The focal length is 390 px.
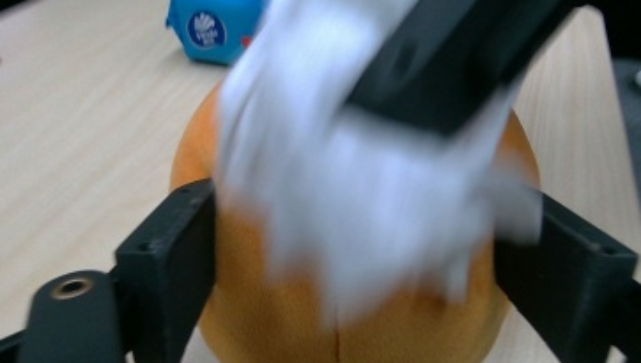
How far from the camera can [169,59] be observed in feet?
1.070

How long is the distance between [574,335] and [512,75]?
4.6 centimetres

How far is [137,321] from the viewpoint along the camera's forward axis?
66 mm

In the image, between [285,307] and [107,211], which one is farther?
[107,211]

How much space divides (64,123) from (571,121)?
0.341m

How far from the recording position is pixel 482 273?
8.2cm

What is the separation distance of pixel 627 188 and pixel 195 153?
217mm

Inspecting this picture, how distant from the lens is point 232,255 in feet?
0.265

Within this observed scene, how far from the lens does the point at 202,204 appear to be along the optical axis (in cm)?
7.9

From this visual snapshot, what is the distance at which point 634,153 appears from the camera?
3.575 ft

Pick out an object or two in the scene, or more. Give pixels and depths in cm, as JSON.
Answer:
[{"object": "white wipe", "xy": [351, 183], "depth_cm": 7.0}, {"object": "orange fruit", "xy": [280, 335], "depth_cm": 7.8}, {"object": "bench", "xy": [50, 140], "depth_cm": 25.9}]

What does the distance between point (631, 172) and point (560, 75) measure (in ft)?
0.319

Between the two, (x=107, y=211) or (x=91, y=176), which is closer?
(x=107, y=211)

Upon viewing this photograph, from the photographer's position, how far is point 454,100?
61 mm

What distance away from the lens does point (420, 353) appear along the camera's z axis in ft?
0.252

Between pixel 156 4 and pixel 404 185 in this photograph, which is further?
pixel 156 4

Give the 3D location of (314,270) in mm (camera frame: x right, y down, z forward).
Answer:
(-1, 16, 72)

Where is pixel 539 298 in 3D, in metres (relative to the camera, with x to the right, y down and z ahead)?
(0.043, 0.023, 0.075)
